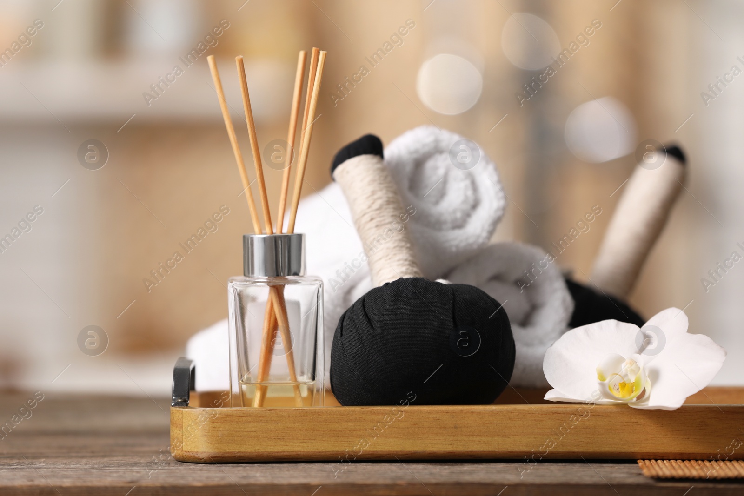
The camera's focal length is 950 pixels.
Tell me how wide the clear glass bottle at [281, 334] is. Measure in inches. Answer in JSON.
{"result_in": 1.9}
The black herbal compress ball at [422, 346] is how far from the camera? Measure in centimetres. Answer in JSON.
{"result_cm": 45.0}
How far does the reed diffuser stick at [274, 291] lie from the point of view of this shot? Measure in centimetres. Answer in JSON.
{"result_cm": 48.9}
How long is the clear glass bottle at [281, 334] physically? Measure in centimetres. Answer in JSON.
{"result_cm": 8.9}
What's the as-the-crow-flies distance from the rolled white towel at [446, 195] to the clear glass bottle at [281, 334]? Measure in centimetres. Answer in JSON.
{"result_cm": 13.3}
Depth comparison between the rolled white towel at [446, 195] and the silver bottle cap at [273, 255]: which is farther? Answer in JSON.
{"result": "rolled white towel"}
